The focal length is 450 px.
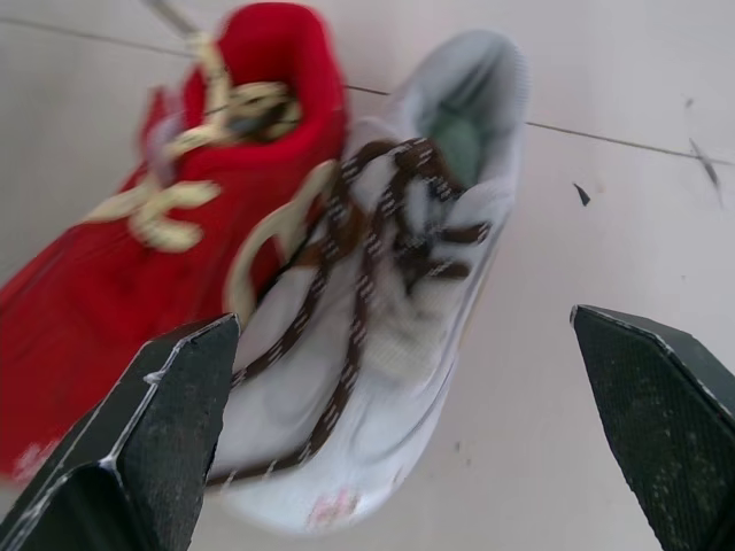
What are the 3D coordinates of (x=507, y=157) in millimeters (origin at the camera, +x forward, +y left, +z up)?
(163, -50, 43)

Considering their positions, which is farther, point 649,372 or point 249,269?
point 249,269

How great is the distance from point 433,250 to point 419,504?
0.080 metres

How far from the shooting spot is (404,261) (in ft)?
0.446

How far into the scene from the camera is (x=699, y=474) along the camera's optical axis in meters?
0.063

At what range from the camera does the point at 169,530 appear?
0.215ft

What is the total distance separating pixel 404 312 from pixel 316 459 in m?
0.050

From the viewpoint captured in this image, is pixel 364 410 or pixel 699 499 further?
pixel 364 410

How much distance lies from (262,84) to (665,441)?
15.4cm

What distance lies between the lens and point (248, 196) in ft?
0.442

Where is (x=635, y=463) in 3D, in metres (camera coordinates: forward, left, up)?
(0.077, -0.046, -0.032)

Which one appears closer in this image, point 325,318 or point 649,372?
point 649,372

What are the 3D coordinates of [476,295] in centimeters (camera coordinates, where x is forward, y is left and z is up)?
(15.1, -3.6, -0.6)

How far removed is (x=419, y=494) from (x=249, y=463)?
5.5cm

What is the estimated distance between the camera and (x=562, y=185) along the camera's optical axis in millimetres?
187

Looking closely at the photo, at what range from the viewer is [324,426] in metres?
0.132

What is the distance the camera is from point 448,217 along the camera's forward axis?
13.2 cm

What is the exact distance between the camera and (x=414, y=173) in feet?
0.426

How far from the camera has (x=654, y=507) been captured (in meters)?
0.072

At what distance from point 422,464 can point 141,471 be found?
0.103 meters

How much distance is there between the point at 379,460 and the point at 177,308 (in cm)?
7.5
